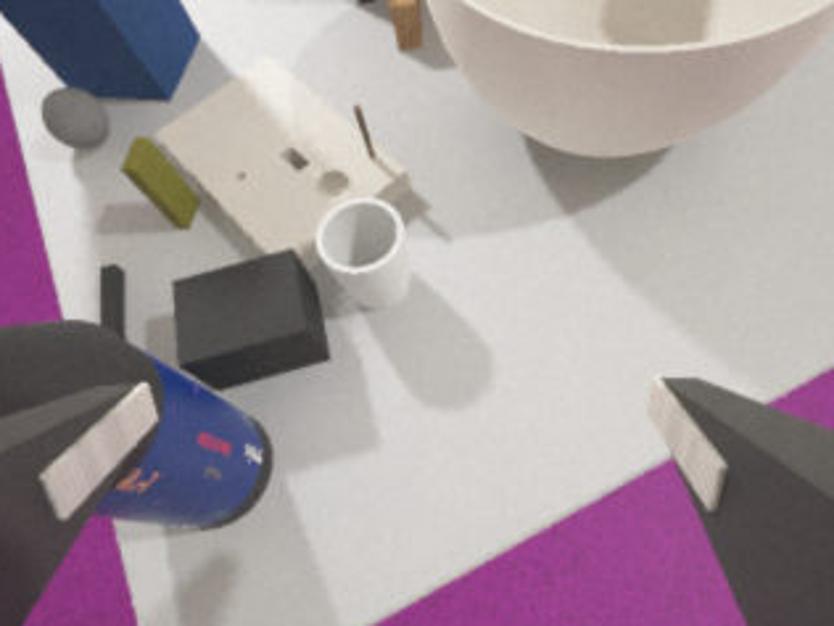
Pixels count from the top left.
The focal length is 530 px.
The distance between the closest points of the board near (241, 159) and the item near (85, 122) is 41 mm.
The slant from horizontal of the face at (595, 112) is 77 degrees.
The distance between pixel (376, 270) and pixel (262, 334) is 67 mm.
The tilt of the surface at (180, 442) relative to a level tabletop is 90 degrees.
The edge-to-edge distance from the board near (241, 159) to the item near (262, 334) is 6 mm.
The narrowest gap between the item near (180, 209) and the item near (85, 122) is 82 mm.
